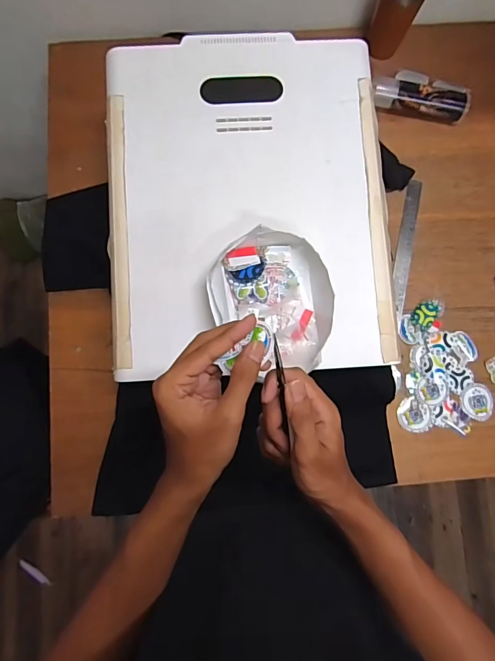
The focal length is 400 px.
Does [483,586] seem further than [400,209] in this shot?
Yes

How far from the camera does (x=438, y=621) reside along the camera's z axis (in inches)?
13.93

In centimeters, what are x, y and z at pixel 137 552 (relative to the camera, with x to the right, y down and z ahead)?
(-9.0, 18.2, 33.0)

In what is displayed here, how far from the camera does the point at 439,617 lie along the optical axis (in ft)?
1.161

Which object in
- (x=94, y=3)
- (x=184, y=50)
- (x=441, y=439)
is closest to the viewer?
(x=184, y=50)

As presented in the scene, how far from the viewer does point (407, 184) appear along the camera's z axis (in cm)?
76.7

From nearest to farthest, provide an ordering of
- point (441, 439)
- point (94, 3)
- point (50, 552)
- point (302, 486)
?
point (302, 486) < point (441, 439) < point (94, 3) < point (50, 552)

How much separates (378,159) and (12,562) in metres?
1.655

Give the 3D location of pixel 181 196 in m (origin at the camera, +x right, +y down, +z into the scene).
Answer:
(-0.095, -0.193, 0.581)

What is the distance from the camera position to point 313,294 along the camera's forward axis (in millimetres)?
563

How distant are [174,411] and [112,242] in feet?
1.154

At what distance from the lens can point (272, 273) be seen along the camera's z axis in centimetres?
56.1

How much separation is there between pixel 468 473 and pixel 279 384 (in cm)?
54.7

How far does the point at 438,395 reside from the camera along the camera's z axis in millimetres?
720

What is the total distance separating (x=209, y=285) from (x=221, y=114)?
0.909 ft

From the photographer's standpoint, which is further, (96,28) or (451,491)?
(451,491)

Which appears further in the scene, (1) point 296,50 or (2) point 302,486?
(1) point 296,50

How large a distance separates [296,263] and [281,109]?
240 mm

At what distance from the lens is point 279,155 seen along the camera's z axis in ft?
1.964

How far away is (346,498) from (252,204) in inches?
16.29

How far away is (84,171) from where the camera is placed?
769mm

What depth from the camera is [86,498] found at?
67.9 centimetres

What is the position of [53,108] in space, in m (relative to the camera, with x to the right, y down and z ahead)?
(-0.374, -0.427, 0.777)
